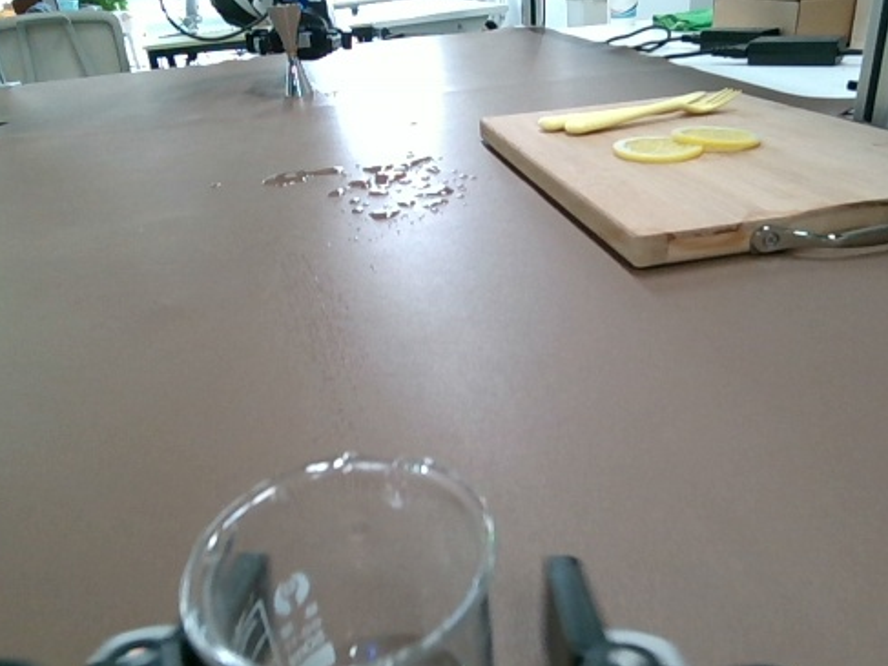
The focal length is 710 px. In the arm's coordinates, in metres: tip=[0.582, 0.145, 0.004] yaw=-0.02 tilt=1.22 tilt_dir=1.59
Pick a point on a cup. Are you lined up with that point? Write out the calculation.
Cup: pixel (334, 586)
Spot straight below the gripper: (408, 586)
Error right in the image ≈ -0.015 m
Error up in the image ≈ -0.006 m
Image right, in the arm's axes = (cos(yaw), sin(yaw)) = (cos(-0.02), sin(-0.02)) = (1.000, -0.020)
Image up, in the arm's axes = (-sin(yaw), cos(yaw)) = (0.020, 1.000)
Move = error right × image right + error up × image up = -0.015 × (1.000, -0.020) + (-0.006) × (0.020, 1.000) = (-0.015, -0.006) m
Target = tip + move = (0.582, 0.145) + (-0.015, -0.006) = (0.567, 0.139) m
Length of the move = √((-0.015)² + (-0.006)²) = 0.016 m
Lined up (within 0.02 m)? 0.016 < 0.02, so yes
